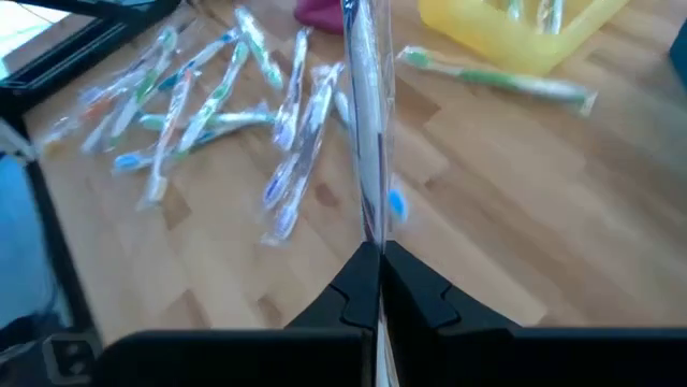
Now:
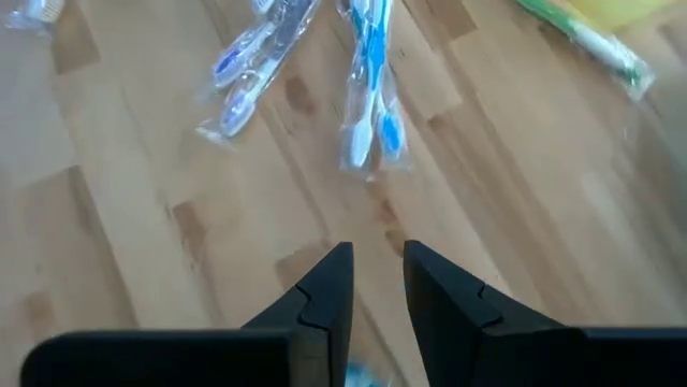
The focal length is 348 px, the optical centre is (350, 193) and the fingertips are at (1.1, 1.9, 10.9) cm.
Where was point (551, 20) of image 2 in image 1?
[494, 84]
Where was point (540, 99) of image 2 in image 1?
[509, 141]
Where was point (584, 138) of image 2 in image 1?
[555, 158]
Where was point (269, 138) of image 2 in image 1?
[311, 231]
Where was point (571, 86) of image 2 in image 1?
[530, 123]
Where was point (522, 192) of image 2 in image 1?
[517, 215]
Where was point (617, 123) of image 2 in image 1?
[580, 138]
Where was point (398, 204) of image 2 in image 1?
[417, 250]
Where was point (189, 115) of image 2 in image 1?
[253, 233]
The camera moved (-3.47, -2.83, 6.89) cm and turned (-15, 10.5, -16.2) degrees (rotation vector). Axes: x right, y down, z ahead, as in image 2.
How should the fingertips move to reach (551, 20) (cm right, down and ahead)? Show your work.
In image 1: (494, 84)
Lens distortion: small
With the camera's turn undone = (494, 84) rotated by (15, -10.5, 16.2) degrees = (473, 25)
Parallax in x = 473 - 551 = -78 px
Pixels from centre = 473 - 350 = 123 px
Depth = (focal length * move right - pixels from centre * move ahead) / parallax = (348 * (-3.47) - 123 * 6.89) / (-78) = (-1207.56 - 847.47) / (-78) = -2055.03 / (-78) = 26.3 cm
Right of the camera: about 15.3 cm
Down from the camera: about -13.2 cm
From the fingertips = (right, down, depth) - fingertips = (15.3, -13.2, 26.3) - (1.1, 1.9, 10.9) = (14.2, -15.1, 15.4) cm
Is that point where the fingertips would close? no
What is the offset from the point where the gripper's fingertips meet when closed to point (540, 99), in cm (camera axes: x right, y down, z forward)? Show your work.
In image 1: (509, 141)
Lens distortion: small
With the camera's turn undone = (509, 141) rotated by (15, -10.5, 16.2) degrees = (465, 89)
Parallax in x = 465 - 540 = -75 px
Pixels from centre = 465 - 350 = 115 px
Depth = (focal length * move right - pixels from centre * move ahead) / parallax = (348 * (-3.47) - 115 * 6.89) / (-75) = (-1207.56 - 792.35) / (-75) = -1999.91 / (-75) = 26.7 cm
Right of the camera: about 14.7 cm
Down from the camera: about -7.3 cm
From the fingertips = (right, down, depth) - fingertips = (14.7, -7.3, 26.7) - (1.1, 1.9, 10.9) = (13.6, -9.2, 15.8) cm
Is that point where the fingertips would close? no
